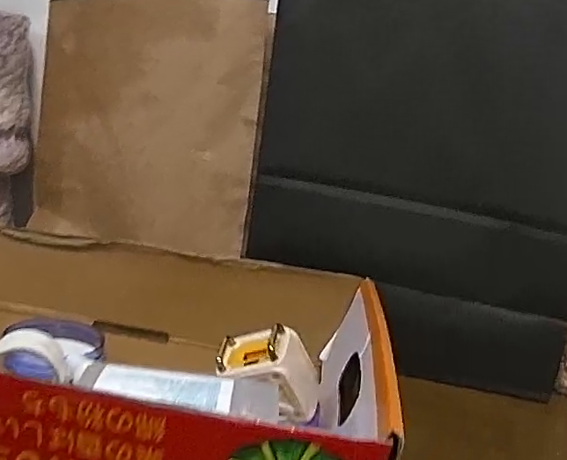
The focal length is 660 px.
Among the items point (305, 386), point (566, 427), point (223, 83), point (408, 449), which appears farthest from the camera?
point (223, 83)

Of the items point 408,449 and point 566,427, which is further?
point 566,427

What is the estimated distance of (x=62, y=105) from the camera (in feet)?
1.789

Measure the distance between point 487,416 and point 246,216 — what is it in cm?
23.6

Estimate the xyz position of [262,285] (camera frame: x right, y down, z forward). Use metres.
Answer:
(-0.014, 0.038, 0.449)

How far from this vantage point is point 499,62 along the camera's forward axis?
43.5cm

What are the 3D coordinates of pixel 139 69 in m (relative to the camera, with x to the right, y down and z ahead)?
(-0.113, -0.134, 0.517)

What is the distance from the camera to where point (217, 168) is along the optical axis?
0.511 meters

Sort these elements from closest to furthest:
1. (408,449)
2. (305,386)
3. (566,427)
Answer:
(305,386) → (408,449) → (566,427)

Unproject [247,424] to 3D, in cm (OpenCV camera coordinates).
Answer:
(-1.2, 7.0, 22.8)

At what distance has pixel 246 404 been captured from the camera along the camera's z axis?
0.250 meters

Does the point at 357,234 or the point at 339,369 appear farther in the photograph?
the point at 357,234

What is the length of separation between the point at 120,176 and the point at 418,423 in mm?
303

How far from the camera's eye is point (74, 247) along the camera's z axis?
17.89 inches

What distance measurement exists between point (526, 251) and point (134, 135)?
1.037ft

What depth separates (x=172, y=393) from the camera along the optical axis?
24.7 cm

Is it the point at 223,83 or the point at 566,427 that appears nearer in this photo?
the point at 566,427

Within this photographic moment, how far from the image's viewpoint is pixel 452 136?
17.64 inches

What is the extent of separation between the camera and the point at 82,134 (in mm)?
537

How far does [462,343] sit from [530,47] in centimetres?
21.7

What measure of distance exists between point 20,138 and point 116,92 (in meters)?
0.098

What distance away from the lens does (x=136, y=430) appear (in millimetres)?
233

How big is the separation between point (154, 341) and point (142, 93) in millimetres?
203
